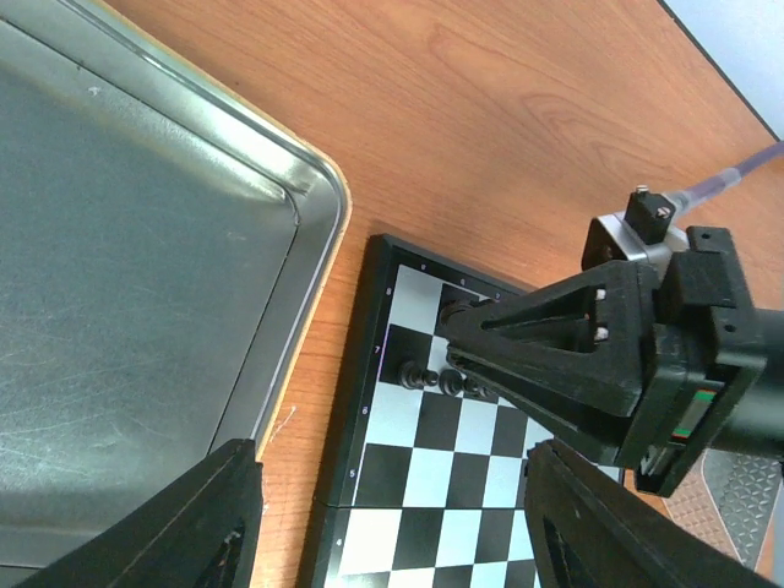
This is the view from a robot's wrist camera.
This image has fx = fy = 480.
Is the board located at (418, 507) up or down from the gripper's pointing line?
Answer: Down
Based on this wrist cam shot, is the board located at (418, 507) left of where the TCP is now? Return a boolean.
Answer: False
